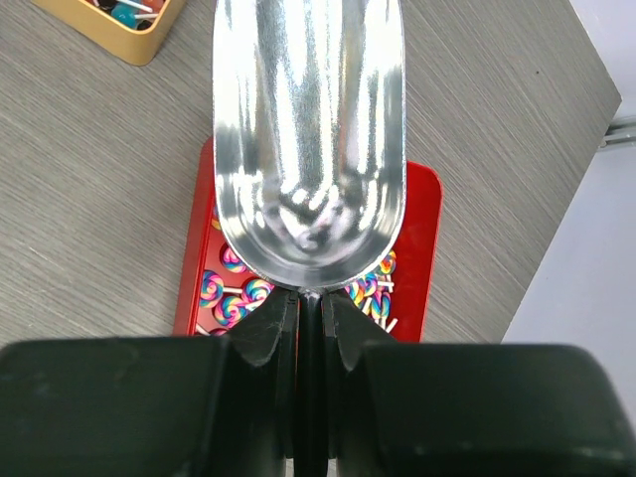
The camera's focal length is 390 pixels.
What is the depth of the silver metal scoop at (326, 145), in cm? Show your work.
Real size ~ 5.9 cm
Endpoints: (214, 145), (403, 145)
Apparent size = 403 - 214 = 189 px
Depth = focal length * real size / apparent size = 390 * 5.9 / 189 = 12.2 cm
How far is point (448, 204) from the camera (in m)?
0.397
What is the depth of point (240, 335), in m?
0.086
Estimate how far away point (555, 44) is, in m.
0.461
